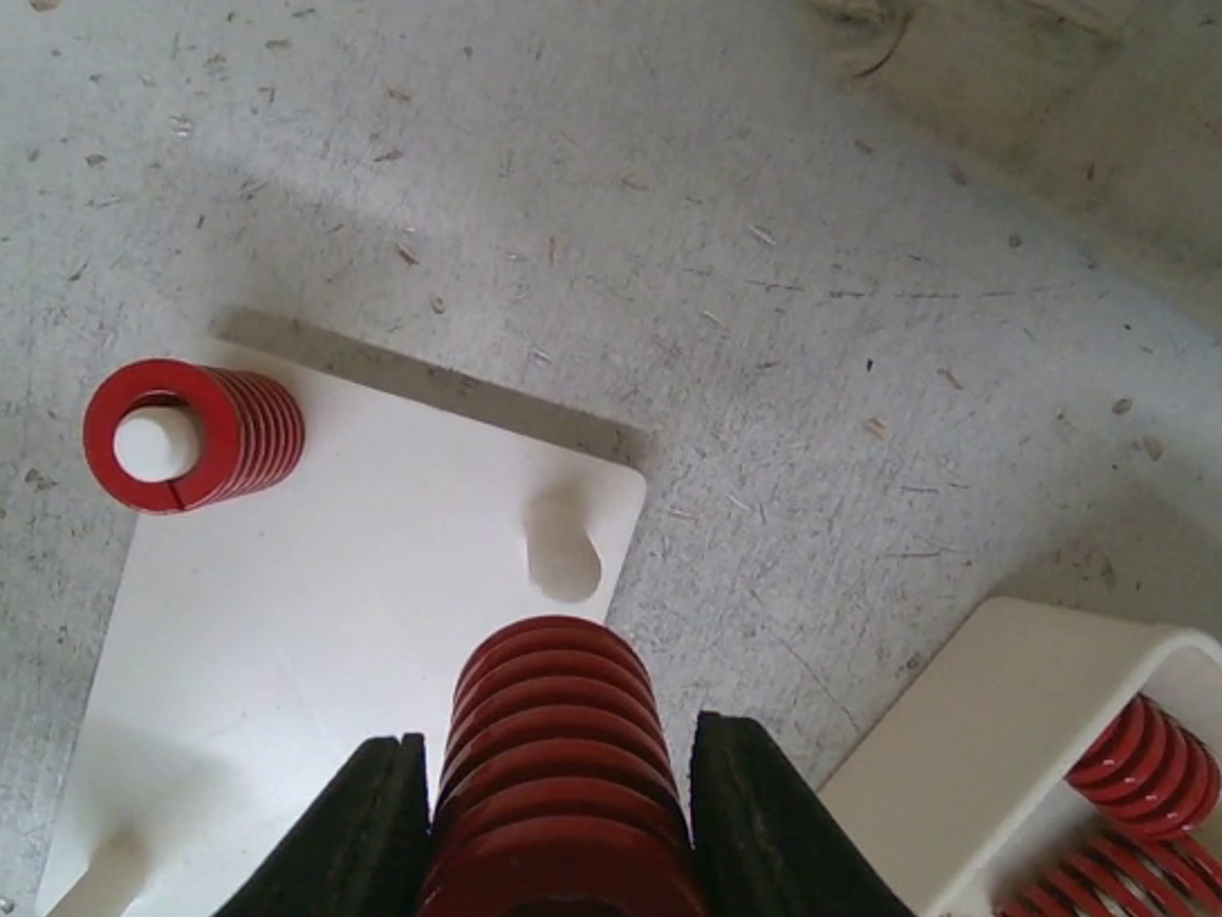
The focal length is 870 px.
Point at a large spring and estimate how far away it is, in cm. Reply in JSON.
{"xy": [554, 788], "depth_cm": 8.3}
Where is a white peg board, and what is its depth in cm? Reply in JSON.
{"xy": [364, 608], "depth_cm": 22.8}
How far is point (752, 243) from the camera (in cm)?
22.8
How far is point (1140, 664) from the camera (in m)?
0.168
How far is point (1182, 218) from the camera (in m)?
0.215
